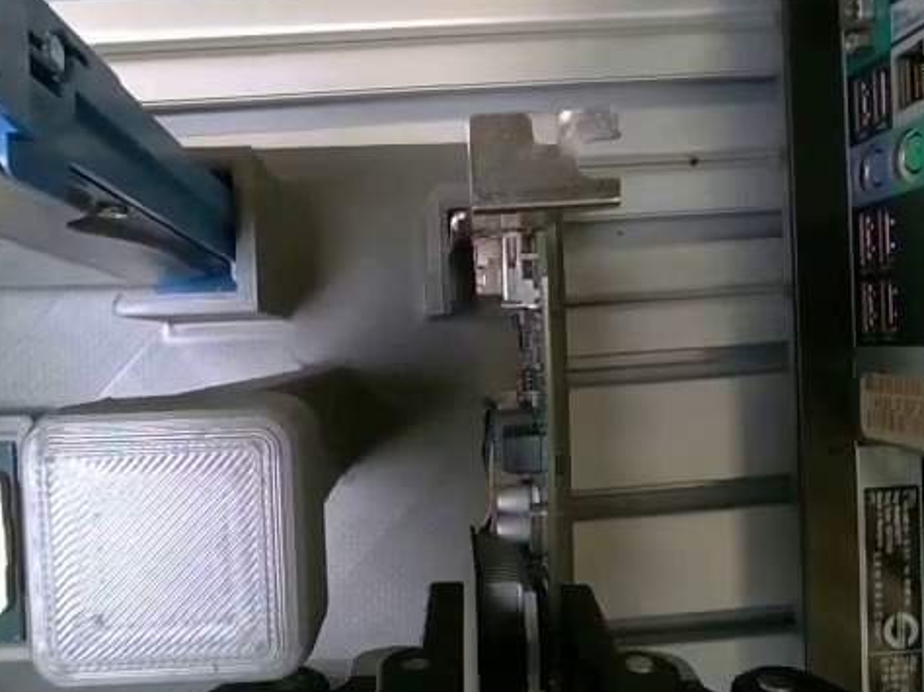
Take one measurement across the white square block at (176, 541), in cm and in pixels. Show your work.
Physical span ≈ 2.8 cm
Endpoints: (173, 400), (180, 681)
Span in the image = √((180 - 173)² + (681 - 400)²) = 281 px
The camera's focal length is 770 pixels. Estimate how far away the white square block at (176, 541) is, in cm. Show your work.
Distance = focal length × physical span / span in the image = 770 × 2.8 / 281 = 7.7 cm
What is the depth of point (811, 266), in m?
0.207
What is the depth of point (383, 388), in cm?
21.4
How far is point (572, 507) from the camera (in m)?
0.225
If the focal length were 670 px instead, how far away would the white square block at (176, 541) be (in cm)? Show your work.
Distance = focal length × physical span / span in the image = 670 × 2.8 / 281 = 6.7 cm
